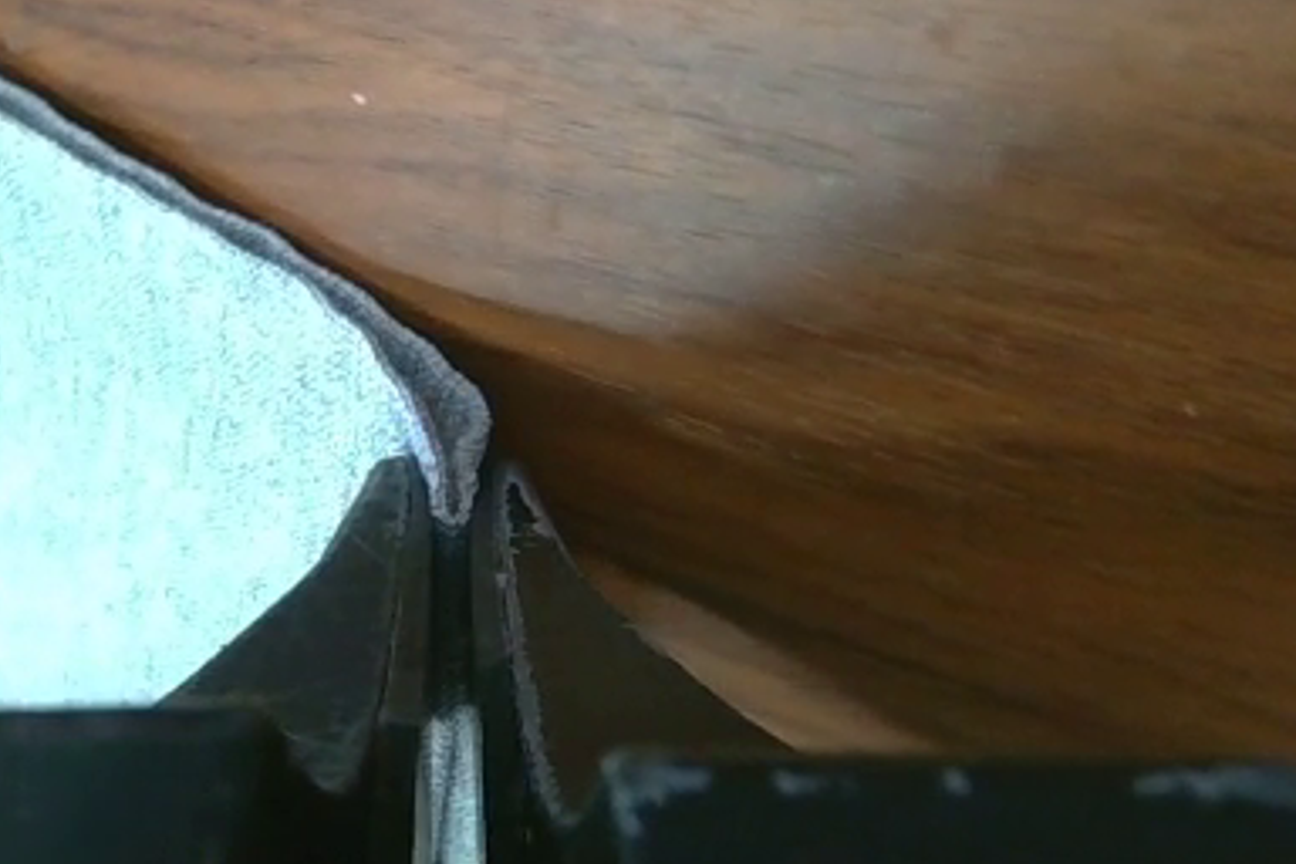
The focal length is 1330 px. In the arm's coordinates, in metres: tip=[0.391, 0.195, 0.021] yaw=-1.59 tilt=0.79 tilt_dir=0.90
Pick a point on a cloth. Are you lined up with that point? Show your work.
Cloth: pixel (25, 416)
Where the gripper would land if lowered vertically: (502, 458)
Error right in the picture: about -0.092 m
Error up in the picture: about -0.024 m (measured parallel to the ground, though from here the point appears above the landing spot)
Picture right, in the arm's axes = (cos(yaw), sin(yaw)) = (cos(-1.59), sin(-1.59)) = (-0.019, -1.000)
Picture up, in the arm's axes = (-sin(yaw), cos(yaw)) = (1.000, -0.019)
Move = error right * picture right + error up * picture up = -0.092 * (-0.019, -1.000) + (-0.024) * (1.000, -0.019) = (-0.022, 0.092) m
New position = tip + move = (0.391, 0.195) + (-0.022, 0.092) = (0.369, 0.287) m
Length of the move = sqrt((-0.022)^2 + 0.092^2) = 0.095 m
Lined up (within 0.02 m)? 0.095 >= 0.02, so no
